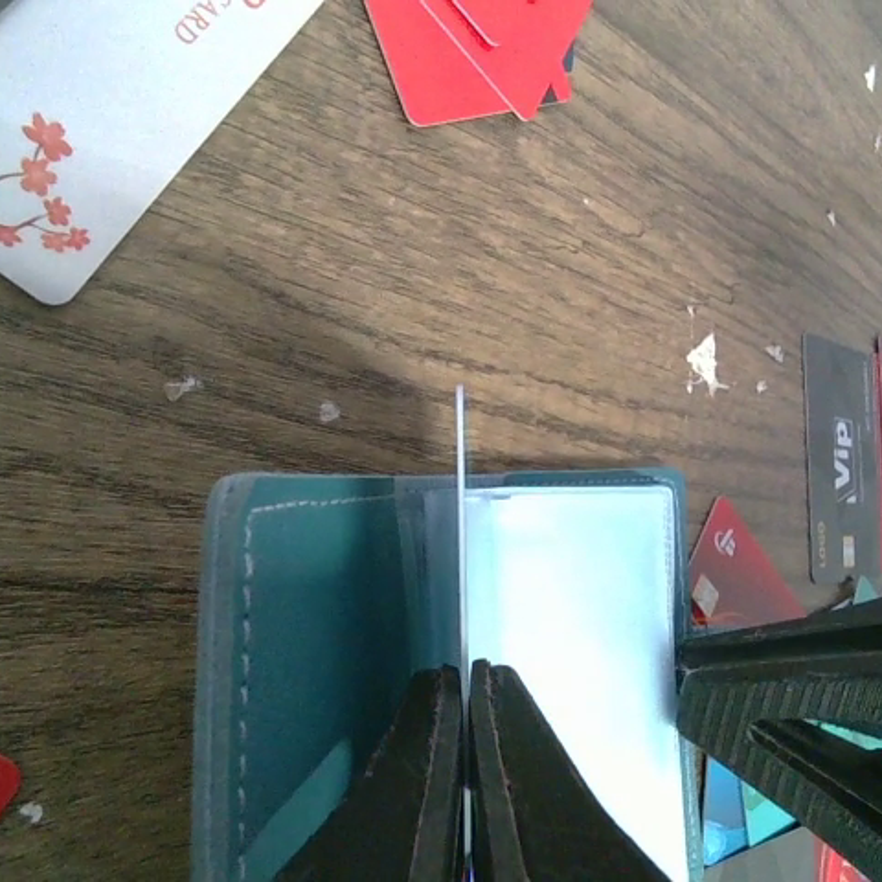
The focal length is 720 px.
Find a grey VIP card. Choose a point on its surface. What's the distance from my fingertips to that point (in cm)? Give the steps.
Where the fingertips would meet: pixel (466, 709), depth ≈ 9.5 cm
Grey VIP card: pixel (840, 375), depth ≈ 26.1 cm
Forward = object depth - fingertip depth = 26.1 - 9.5 = 16.6 cm
Right of the fingertips ≈ 13.8 cm
Down from the fingertips ≈ -6.1 cm
Straight-line distance = sqrt(forward^2 + right^2 + down^2) = sqrt(16.6^2 + 13.8^2 + (-6.1)^2) = 22.4 cm
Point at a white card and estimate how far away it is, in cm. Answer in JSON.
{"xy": [32, 147], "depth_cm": 10.1}
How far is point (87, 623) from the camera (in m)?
0.102
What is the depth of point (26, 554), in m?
0.098
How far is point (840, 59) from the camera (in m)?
0.286
